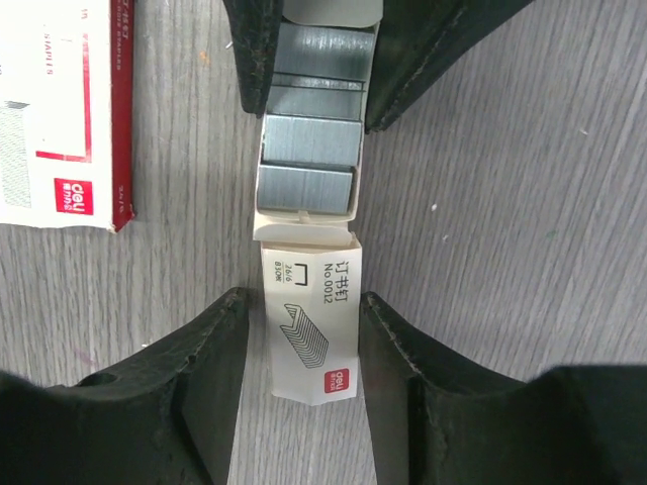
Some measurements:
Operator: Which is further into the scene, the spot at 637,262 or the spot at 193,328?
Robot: The spot at 637,262
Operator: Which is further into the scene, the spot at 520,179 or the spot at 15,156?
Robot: The spot at 520,179
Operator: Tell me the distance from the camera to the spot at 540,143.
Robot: 5.5 in
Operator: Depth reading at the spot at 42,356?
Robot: 6.0 in
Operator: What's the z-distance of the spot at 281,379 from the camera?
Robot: 5.4 in
